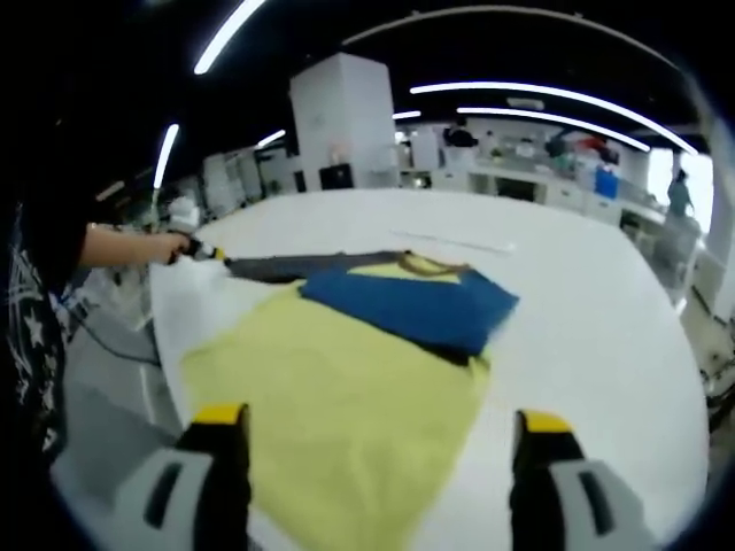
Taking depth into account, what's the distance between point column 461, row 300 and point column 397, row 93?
Estimated: 599.3 centimetres.
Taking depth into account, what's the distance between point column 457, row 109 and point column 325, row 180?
Estimated: 451.2 centimetres.
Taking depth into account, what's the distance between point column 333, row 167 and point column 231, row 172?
Estimated: 375.7 centimetres.
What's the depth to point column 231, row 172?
Depth: 434.9 centimetres.
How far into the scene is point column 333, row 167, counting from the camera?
Around 247.6 centimetres.
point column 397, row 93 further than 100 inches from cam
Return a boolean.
true
